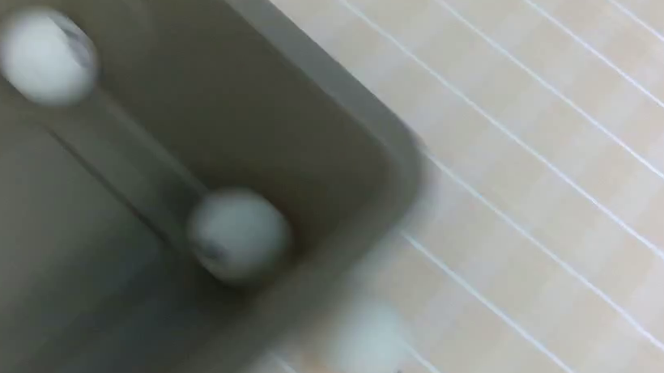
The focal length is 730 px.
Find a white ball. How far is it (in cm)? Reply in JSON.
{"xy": [46, 57], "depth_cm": 33.4}
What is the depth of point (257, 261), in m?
0.31
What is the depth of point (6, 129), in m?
0.34
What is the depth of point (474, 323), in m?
0.36
